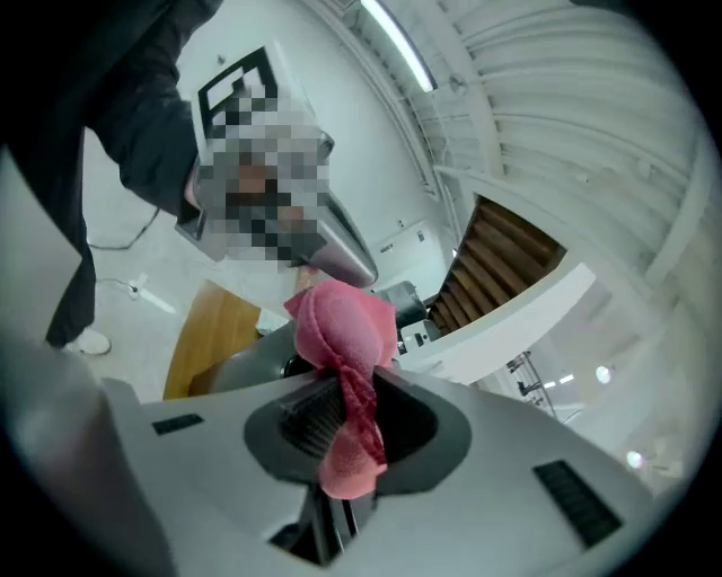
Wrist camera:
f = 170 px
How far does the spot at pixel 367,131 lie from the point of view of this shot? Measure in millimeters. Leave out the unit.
2176
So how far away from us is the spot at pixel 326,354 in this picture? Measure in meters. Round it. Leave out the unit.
0.10
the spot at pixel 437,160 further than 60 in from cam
yes
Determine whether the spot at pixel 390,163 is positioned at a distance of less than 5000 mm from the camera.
yes
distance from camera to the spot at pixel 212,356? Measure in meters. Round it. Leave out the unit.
0.43
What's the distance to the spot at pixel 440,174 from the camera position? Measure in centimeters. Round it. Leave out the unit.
224
